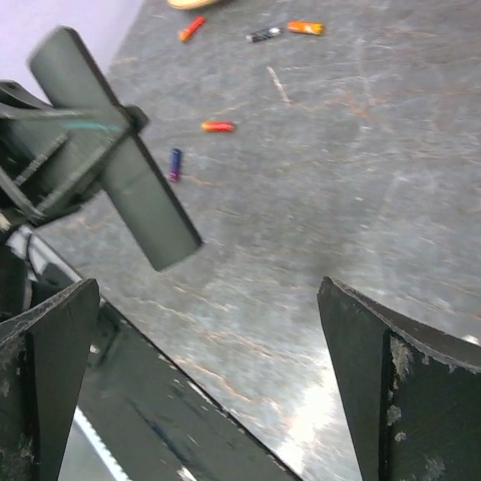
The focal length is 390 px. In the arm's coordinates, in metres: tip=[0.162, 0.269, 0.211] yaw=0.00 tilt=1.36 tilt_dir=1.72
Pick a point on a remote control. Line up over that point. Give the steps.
Remote control: pixel (135, 191)
Going straight down, the gripper lands at: (362, 351)
Gap right in the image ≈ -0.067 m
Gap up in the image ≈ 0.079 m
Image right, in the arm's axes = (cos(yaw), sin(yaw)) = (cos(0.00), sin(0.00)) = (1.000, 0.000)
Image up, in the arm's axes = (-sin(yaw), cos(yaw)) = (0.000, 1.000)
Move = gap right × image right + gap up × image up = -0.067 × (1.000, 0.000) + 0.079 × (0.000, 1.000) = (-0.067, 0.079) m
Target = tip + move = (0.162, 0.269) + (-0.067, 0.079) = (0.095, 0.348) m
Length of the move = √((-0.067)² + 0.079²) = 0.104 m
Lined up before moving (within 0.02 m)? 0.104 ≥ 0.02, so no
